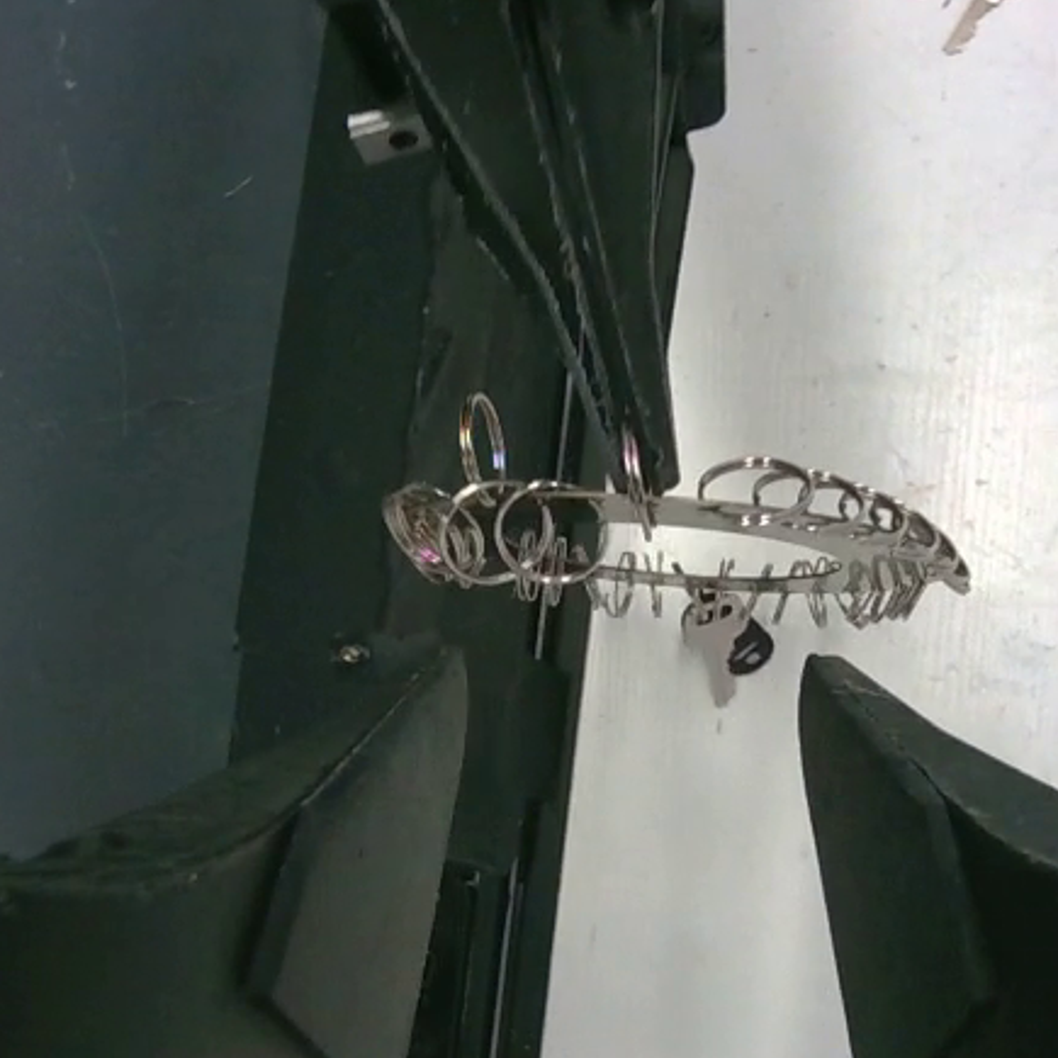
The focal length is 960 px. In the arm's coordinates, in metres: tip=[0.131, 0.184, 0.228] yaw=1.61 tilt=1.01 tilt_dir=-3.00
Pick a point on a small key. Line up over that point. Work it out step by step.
Small key: at (959, 37)
Spot straight below the gripper: (737, 684)
Error right in the picture: about 0.096 m
Error up in the picture: about 0.266 m
Picture right, in the arm's axes = (cos(yaw), sin(yaw)) = (cos(1.61), sin(1.61)) = (-0.039, 0.999)
Picture up, in the arm's axes = (-sin(yaw), cos(yaw)) = (-0.999, -0.039)
Move = error right * picture right + error up * picture up = 0.096 * (-0.039, 0.999) + 0.266 * (-0.999, -0.039) = (-0.269, 0.086) m
New position = tip + move = (0.131, 0.184) + (-0.269, 0.086) = (-0.138, 0.270) m
Length of the move = sqrt((-0.269)^2 + 0.086^2) = 0.282 m
Already lined up (within 0.02 m)? 0.282 >= 0.02, so no
